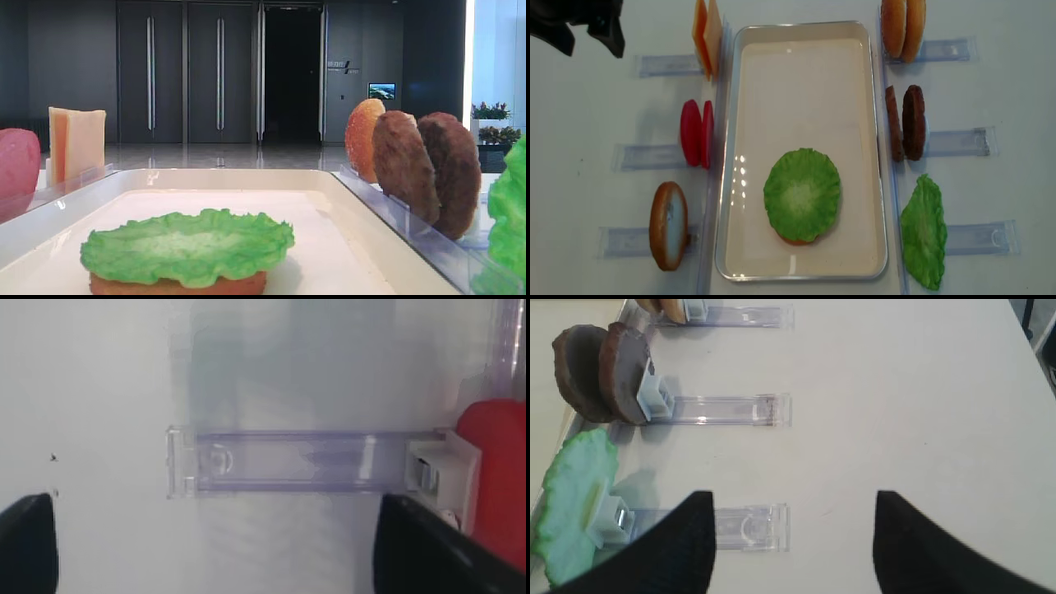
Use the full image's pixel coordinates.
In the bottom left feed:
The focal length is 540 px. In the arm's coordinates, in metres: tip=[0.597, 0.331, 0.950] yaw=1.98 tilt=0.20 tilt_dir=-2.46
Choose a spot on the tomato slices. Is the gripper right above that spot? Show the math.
Tomato slices: at (520, 481)
Going straight down, the gripper lands at: (227, 387)
Offset right in the picture ≈ 0.115 m
Offset up in the picture ≈ -0.026 m
Picture right, in the arm's axes = (cos(yaw), sin(yaw)) = (cos(1.98), sin(1.98)) = (-0.398, 0.917)
Picture up, in the arm's axes = (-sin(yaw), cos(yaw)) = (-0.917, -0.398)
Move = offset right × picture right + offset up × picture up = 0.115 × (-0.398, 0.917) + (-0.026) × (-0.917, -0.398) = (-0.022, 0.116) m
Target = tip + move = (0.597, 0.331) + (-0.022, 0.116) = (0.575, 0.447) m
Distance to move = √((-0.022)² + 0.116²) = 0.118 m
Lined up (within 0.02 m)? 0.118 ≥ 0.02, so no
